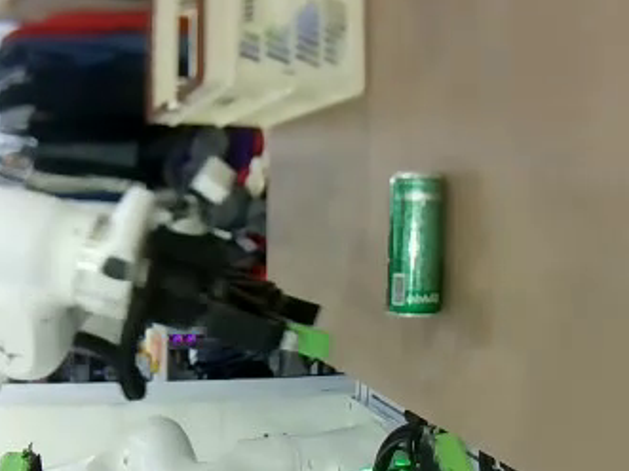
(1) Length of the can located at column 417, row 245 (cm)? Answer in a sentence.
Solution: The longest visible dimension of the can located at column 417, row 245 is 12.7 cm.
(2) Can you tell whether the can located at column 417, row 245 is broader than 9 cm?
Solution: Nope
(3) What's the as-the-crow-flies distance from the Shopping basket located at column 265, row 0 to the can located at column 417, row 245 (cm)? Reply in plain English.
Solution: Straight-line distance, the Shopping basket located at column 265, row 0 to the can located at column 417, row 245: 32.3 cm.
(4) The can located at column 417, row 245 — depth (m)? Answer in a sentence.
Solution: The estimated depth of the can located at column 417, row 245 from the camera is 0.605 m.
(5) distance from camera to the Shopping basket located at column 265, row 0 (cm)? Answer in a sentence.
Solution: From the lens, the Shopping basket located at column 265, row 0 is about 73.1 cm away.
